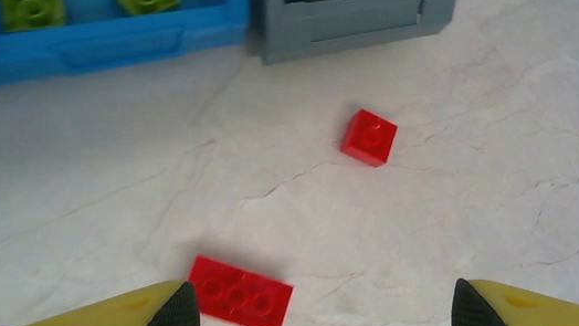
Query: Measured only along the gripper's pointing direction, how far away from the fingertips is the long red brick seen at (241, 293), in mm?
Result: Around 129 millimeters to go.
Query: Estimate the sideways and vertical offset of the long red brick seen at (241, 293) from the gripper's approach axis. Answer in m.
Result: The in-plane displacement from the gripper axis to the long red brick seen at (241, 293) amounts to 0.050 meters to the left and 0.128 meters down.
